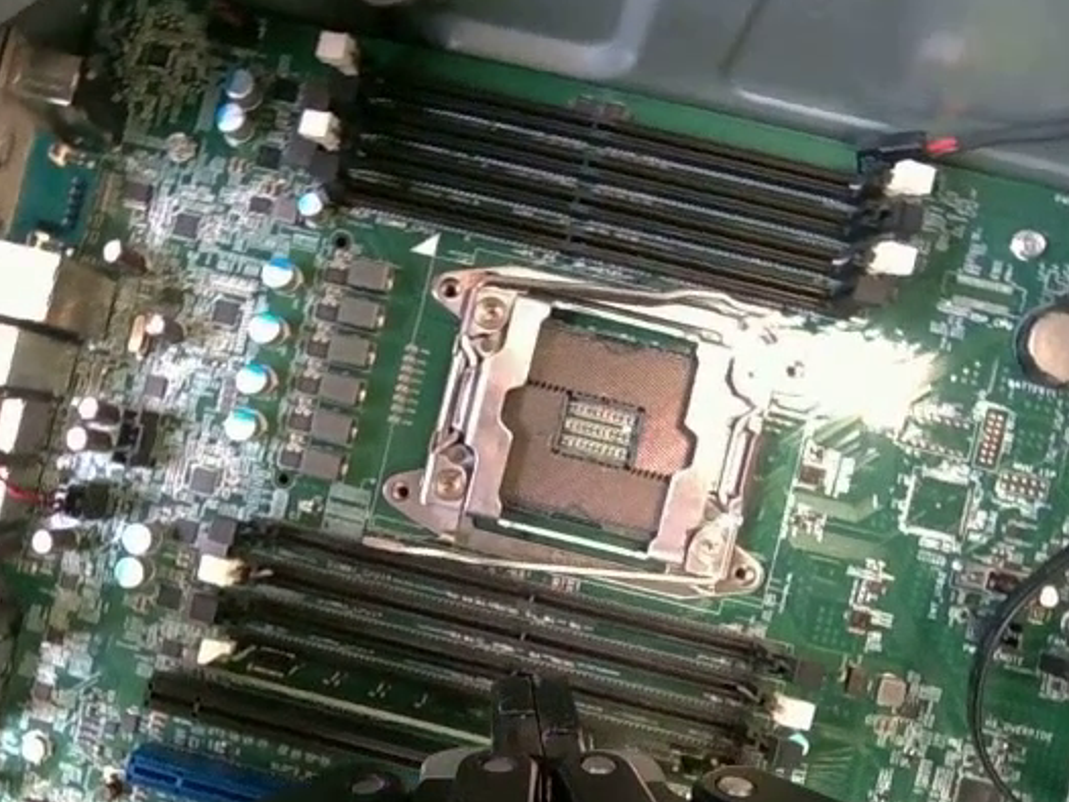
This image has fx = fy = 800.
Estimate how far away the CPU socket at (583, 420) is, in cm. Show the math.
Actual span ≈ 8.2 cm
Endpoints: (445, 398), (755, 449)
Span in the image = sqrt((755 - 445)^2 + (449 - 398)^2) = 314 px
Depth = focal length * actual span / span in the image = 800 * 8.2 / 314 = 20.9 cm
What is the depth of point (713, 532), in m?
0.207
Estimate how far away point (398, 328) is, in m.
0.216
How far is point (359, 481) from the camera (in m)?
0.216
